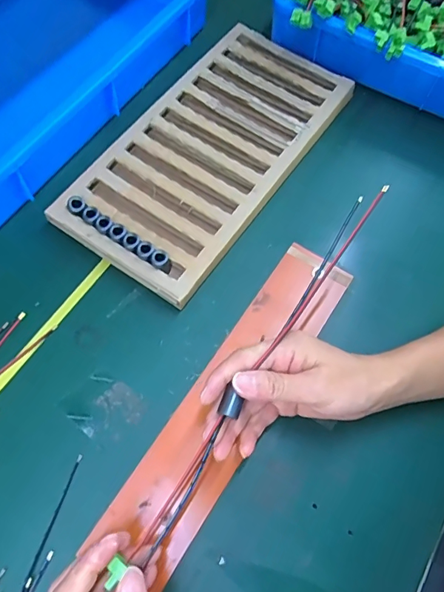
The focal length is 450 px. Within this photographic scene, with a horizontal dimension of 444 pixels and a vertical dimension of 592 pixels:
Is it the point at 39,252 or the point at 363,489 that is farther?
the point at 39,252

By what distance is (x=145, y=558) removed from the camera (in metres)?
0.31

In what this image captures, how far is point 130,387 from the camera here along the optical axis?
0.42 meters

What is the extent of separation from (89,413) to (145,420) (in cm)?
5.1

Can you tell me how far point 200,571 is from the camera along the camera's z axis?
36.2 cm

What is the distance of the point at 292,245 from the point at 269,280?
0.05 meters

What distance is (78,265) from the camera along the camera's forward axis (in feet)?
1.52

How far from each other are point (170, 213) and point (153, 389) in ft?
0.59

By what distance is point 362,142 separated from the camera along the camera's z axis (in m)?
0.54

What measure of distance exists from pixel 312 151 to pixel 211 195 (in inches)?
5.33

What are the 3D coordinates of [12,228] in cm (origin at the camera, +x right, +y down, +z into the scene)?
(-22.2, -7.2, 47.4)

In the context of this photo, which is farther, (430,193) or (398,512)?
(430,193)

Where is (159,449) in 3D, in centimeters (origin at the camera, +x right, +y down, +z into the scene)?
(-5.6, 13.7, 40.1)

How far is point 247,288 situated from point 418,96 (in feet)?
1.03

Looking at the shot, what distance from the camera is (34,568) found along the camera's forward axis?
356mm

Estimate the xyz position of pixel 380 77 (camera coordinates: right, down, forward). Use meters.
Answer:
(0.185, -0.256, 0.524)

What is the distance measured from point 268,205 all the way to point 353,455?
263 mm

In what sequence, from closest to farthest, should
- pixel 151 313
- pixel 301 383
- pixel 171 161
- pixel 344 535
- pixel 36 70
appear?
1. pixel 301 383
2. pixel 344 535
3. pixel 151 313
4. pixel 171 161
5. pixel 36 70

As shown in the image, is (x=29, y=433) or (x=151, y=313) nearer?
(x=29, y=433)

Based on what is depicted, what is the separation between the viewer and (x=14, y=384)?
41.7 cm

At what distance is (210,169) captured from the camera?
0.50 meters

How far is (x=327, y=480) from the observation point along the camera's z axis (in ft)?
1.28

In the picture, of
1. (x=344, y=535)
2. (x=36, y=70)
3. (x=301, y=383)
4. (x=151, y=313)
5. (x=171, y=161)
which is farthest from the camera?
(x=36, y=70)
